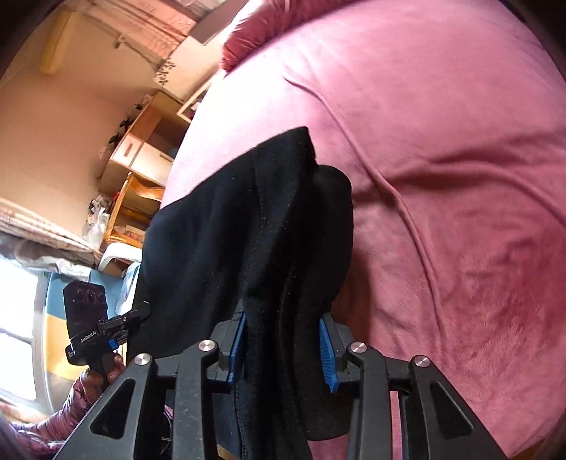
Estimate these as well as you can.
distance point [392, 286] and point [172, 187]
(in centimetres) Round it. 58 centimetres
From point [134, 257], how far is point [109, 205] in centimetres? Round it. 80 centimetres
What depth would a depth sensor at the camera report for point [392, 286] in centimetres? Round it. 14 centimetres
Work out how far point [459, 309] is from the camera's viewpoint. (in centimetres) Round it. 10 centimetres
